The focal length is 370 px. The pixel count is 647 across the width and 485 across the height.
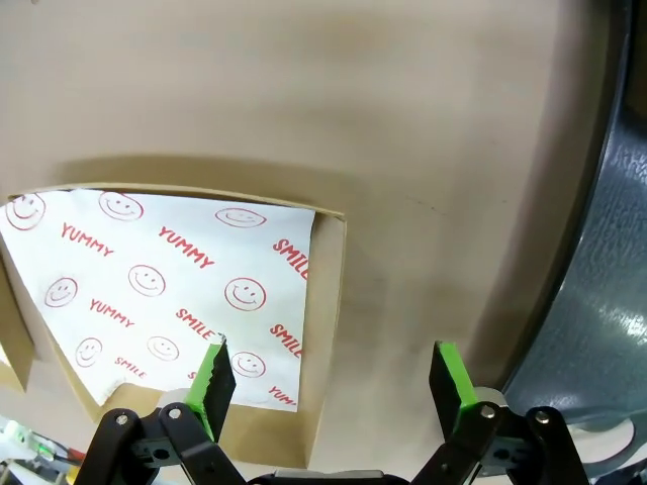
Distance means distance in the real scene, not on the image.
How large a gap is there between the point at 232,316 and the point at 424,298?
8.7 cm

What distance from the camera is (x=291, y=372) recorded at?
0.178 metres

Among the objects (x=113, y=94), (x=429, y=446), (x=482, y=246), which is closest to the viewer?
(x=113, y=94)

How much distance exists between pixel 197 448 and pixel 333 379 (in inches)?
4.17

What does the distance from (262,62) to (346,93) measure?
31mm

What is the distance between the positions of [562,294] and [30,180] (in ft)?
0.843

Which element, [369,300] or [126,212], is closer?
[126,212]

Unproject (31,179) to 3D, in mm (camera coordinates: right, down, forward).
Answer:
(-139, -34, 133)

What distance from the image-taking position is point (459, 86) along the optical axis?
4.49 inches

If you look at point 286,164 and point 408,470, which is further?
point 408,470

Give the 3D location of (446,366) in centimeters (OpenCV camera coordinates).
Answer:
(4.3, 4.1, 12.1)

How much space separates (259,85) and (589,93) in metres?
0.128

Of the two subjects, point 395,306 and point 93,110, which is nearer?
point 93,110

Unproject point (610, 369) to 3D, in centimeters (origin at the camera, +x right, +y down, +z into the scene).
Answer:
(17.9, 7.4, 17.1)

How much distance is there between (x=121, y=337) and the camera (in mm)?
168

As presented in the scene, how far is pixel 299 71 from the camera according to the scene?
114 mm

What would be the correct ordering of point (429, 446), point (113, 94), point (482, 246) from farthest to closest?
point (429, 446), point (482, 246), point (113, 94)

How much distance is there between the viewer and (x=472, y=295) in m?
0.154

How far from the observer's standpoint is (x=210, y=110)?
0.121m

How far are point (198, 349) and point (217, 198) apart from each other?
9.1 cm

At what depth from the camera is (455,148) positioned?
0.408 feet

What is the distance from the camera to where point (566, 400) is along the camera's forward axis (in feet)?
0.597

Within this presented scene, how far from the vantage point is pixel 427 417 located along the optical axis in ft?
0.639
